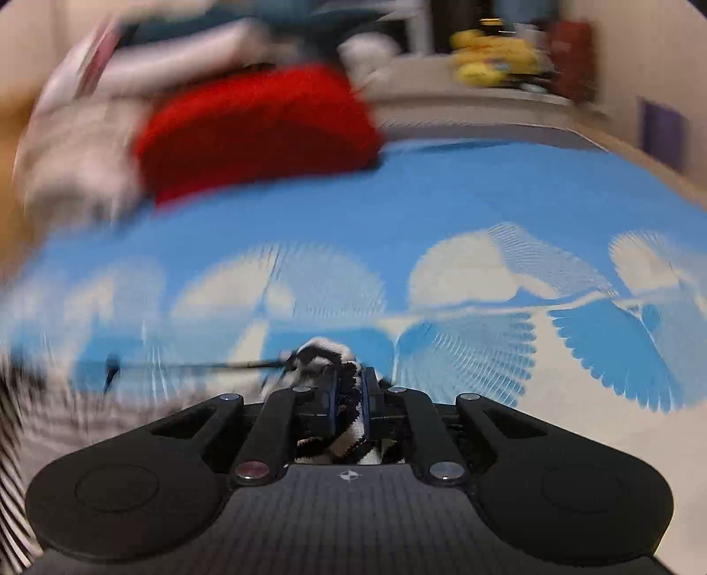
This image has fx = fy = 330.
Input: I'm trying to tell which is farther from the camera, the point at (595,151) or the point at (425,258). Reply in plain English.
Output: The more distant is the point at (595,151).
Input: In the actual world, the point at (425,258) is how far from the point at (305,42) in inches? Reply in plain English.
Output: Roughly 27.0 inches in a straight line.
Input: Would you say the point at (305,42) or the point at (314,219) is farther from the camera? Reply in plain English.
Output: The point at (305,42) is further away.
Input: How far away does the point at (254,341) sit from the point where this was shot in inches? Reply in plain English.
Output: About 13.5 inches.
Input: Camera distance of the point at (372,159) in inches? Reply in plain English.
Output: Depth: 27.3 inches.
